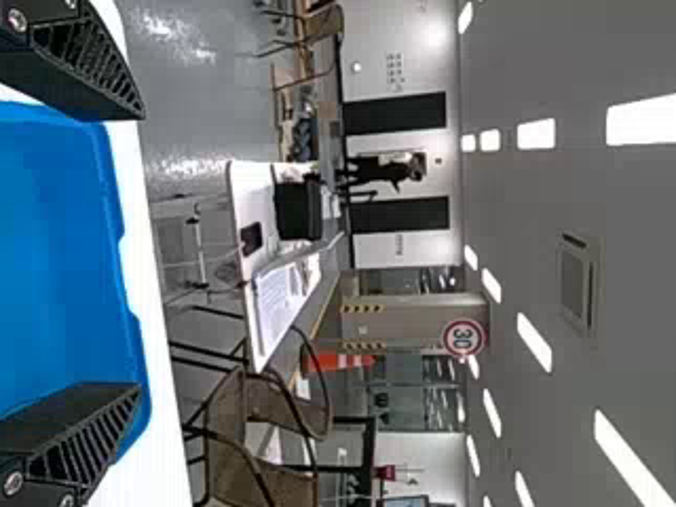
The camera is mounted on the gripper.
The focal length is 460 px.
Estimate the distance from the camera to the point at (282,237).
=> 1.61 metres
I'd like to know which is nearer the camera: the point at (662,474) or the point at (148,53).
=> the point at (148,53)
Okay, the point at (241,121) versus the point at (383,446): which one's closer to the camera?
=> the point at (241,121)
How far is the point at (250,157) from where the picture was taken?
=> 3.80 metres
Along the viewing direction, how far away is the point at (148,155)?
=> 2.24 metres
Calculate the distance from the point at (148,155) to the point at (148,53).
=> 0.53 metres
